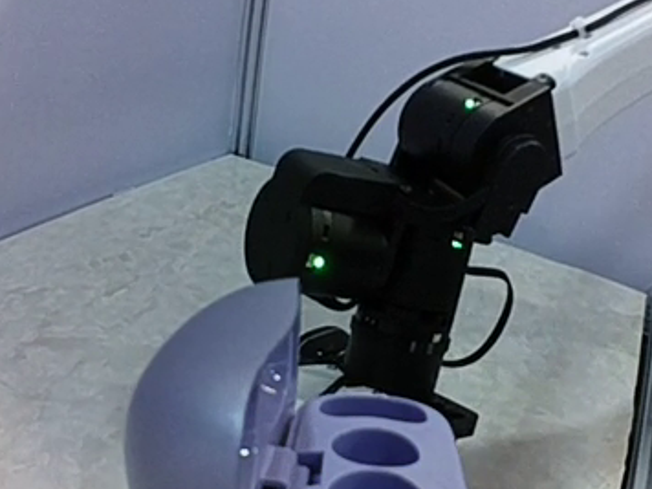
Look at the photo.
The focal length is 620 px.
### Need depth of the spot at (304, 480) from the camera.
0.079 m

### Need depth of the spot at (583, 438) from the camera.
0.501 m

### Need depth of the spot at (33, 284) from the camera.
0.610 m

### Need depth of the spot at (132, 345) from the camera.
0.545 m

